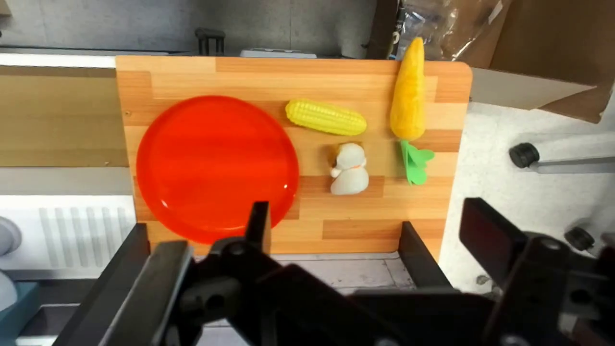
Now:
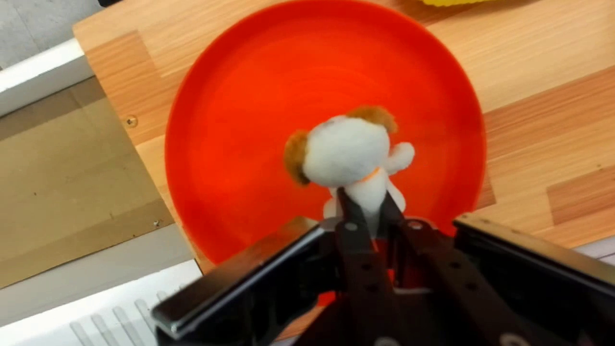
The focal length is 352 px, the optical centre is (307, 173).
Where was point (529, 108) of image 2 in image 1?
[326, 181]
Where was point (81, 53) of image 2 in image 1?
[114, 67]
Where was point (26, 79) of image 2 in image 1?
[73, 66]
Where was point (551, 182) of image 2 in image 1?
[326, 218]
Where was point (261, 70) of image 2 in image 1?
[207, 115]
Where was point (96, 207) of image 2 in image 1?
[69, 139]
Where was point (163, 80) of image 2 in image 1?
[154, 100]
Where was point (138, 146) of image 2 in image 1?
[126, 126]
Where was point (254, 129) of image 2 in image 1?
[193, 141]
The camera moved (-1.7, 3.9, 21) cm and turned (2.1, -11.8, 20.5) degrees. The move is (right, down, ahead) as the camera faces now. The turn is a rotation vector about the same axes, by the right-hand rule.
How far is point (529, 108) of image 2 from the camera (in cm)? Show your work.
Match in image 1: (326, 181)
Lens distortion: small
With the camera's turn undone = (326, 181) rotated by (-2.1, 11.8, -20.5) degrees = (403, 174)
Disparity in x = 403 - 529 = -126 px
Pixels from centre = 403 - 307 = 96 px
Depth = (focal length · move right - pixels from centre · move ahead) / disparity = (352 · (-1.7) - 96 · 21) / (-126) = (-598.4 - 2016) / (-126) = -2614.4 / (-126) = 20.7 cm
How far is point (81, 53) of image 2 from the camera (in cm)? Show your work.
Match in image 1: (114, 67)
Lens distortion: small
With the camera's turn undone = (114, 67) rotated by (-2.1, 11.8, -20.5) degrees = (180, 144)
Disparity in x = 180 - 81 = 99 px
Pixels from centre = 180 - 307 = -127 px
Depth = (focal length · move right - pixels from centre · move ahead) / disparity = (352 · (-1.7) - (-127) · 21) / 99 = (-598.4 - (-2667)) / 99 = 2068.6 / 99 = 20.9 cm
